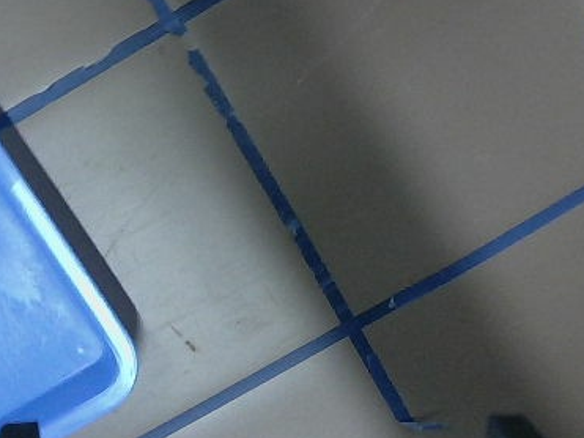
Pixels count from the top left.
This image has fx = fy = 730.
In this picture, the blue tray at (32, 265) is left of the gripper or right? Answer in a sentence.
Pretty sure it's left.

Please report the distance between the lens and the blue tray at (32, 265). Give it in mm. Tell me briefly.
478 millimeters from the camera.

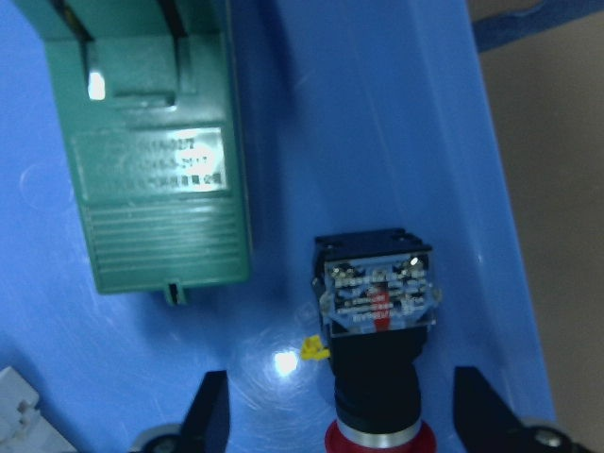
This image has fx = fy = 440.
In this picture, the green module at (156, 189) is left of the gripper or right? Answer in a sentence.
Pretty sure it's left.

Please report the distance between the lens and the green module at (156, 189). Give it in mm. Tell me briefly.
115 millimeters from the camera.

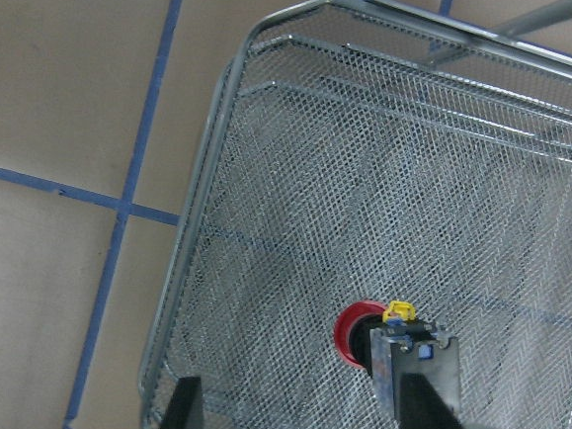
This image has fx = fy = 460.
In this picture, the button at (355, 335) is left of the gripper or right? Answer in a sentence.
Pretty sure it's right.

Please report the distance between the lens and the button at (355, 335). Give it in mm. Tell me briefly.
319 millimeters from the camera.

